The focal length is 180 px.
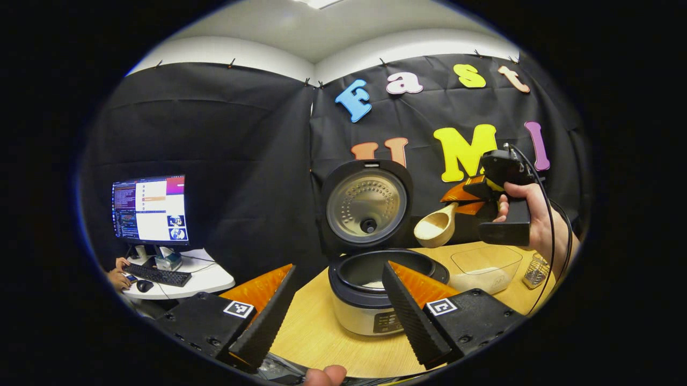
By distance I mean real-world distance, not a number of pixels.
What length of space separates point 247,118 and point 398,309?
1.01 metres

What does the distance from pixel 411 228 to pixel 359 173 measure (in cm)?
54.1

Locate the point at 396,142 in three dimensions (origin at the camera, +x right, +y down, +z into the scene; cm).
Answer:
(27.7, -29.9, 78.7)

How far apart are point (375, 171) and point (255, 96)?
0.90 m

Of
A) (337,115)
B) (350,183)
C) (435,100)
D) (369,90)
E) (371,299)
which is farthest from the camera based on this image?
(337,115)

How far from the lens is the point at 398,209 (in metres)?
0.39

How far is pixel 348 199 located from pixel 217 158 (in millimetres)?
705

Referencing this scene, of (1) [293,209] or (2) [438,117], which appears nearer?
(2) [438,117]

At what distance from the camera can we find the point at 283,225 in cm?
86.3

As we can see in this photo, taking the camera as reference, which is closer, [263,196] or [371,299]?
[371,299]

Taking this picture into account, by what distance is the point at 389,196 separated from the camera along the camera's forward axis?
37.8 cm

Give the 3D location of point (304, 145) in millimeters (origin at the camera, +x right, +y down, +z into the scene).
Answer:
(-229, -350, 995)

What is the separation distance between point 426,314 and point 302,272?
0.98 metres

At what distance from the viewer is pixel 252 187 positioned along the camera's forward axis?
79.2cm

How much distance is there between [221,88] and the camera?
1.847 feet

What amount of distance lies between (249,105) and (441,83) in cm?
104.7

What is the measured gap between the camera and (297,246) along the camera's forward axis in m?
0.90

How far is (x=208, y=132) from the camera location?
0.58 metres

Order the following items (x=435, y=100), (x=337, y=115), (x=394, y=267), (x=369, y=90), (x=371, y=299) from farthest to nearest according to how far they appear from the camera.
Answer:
(x=337, y=115)
(x=369, y=90)
(x=435, y=100)
(x=371, y=299)
(x=394, y=267)

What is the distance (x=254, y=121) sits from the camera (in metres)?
0.76

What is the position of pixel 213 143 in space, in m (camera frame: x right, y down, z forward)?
(-0.614, -0.281, 0.616)

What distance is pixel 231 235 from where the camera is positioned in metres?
0.70

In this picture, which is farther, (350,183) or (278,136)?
(278,136)
